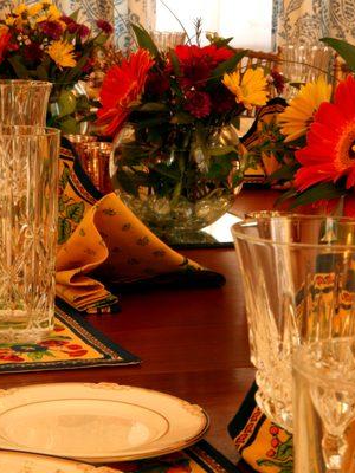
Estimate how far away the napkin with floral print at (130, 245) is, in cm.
157.6
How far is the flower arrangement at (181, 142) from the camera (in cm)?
177.4
